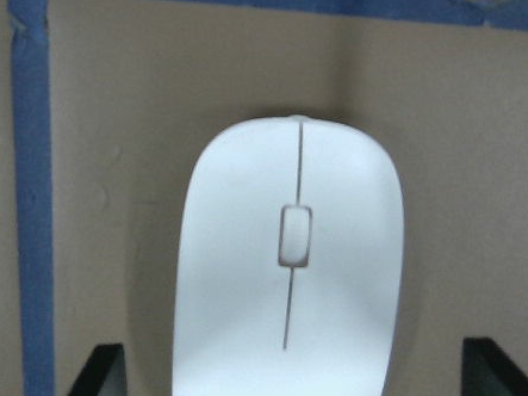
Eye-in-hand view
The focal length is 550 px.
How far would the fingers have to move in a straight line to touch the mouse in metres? about 0.027 m
